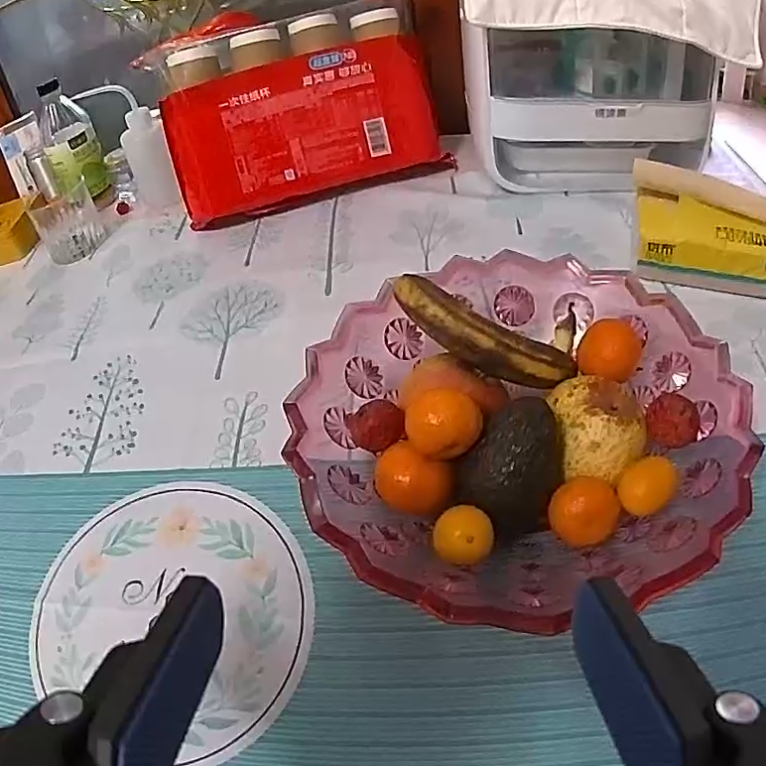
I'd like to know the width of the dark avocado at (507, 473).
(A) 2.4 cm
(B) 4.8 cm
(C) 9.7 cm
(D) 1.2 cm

(B) 4.8 cm

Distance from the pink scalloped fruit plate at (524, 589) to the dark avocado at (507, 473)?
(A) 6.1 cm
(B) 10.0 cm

(A) 6.1 cm

